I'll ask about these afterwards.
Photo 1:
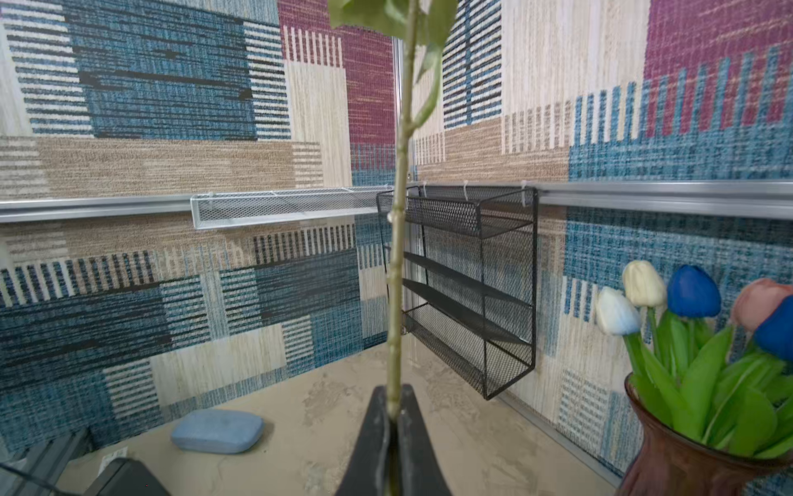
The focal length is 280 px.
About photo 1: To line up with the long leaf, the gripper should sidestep right.
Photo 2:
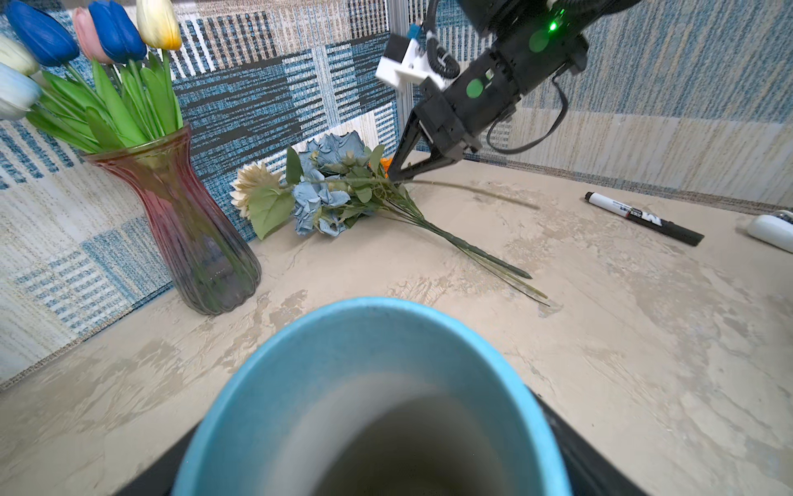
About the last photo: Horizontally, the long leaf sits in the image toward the left.
